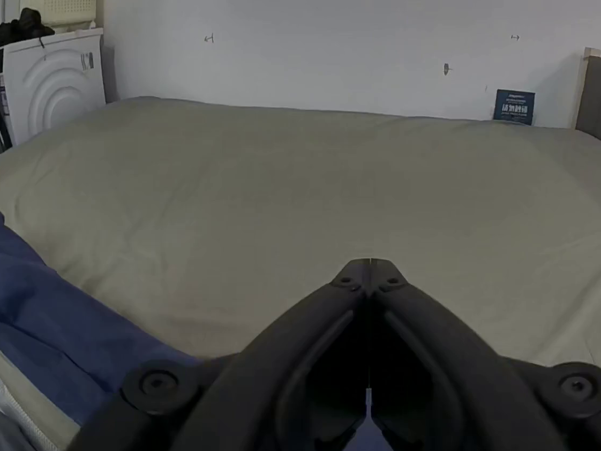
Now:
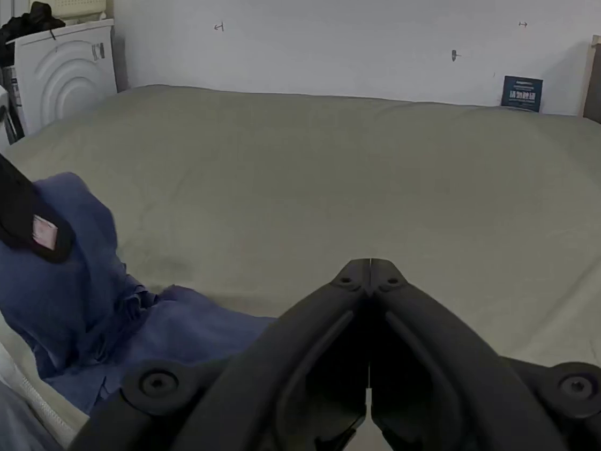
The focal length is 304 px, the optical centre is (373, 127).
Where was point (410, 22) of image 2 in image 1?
[402, 35]
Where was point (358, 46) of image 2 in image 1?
[349, 59]
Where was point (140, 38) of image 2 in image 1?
[130, 48]
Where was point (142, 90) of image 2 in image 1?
[131, 102]
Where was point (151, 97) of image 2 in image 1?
[140, 108]
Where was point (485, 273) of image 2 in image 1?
[484, 291]
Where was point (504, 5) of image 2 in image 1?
[496, 18]
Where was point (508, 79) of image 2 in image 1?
[500, 93]
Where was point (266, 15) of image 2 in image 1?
[257, 27]
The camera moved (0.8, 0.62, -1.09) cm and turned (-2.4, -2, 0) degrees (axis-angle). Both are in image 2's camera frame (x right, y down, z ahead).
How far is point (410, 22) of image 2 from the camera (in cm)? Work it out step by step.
Same point in image 1: (402, 35)
Lens distortion: small
Without the rotation = (402, 35) rotated by (2.4, 2, 0) degrees = (413, 21)
Parallax in x = 413 − 410 = 3 px, too small to triangulate
Depth ≈ 109.8 cm
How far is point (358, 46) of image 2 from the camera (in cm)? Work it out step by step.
Same point in image 1: (349, 59)
Lens distortion: small
Without the rotation = (349, 59) rotated by (2.4, 2, 0) degrees = (359, 46)
Parallax in x = 359 − 358 = 1 px, too small to triangulate
Depth ≈ 114.0 cm
